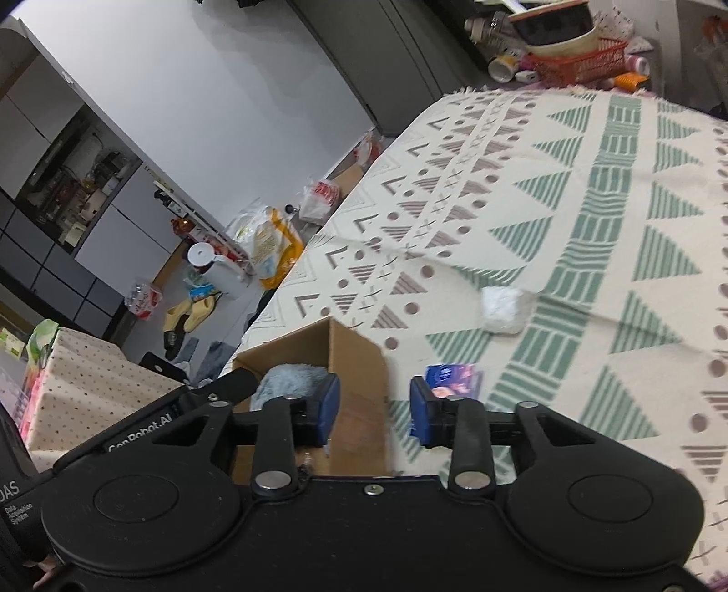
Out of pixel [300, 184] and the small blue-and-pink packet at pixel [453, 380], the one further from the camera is pixel [300, 184].
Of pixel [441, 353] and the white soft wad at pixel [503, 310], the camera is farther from pixel [441, 353].
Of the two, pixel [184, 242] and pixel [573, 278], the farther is pixel [184, 242].
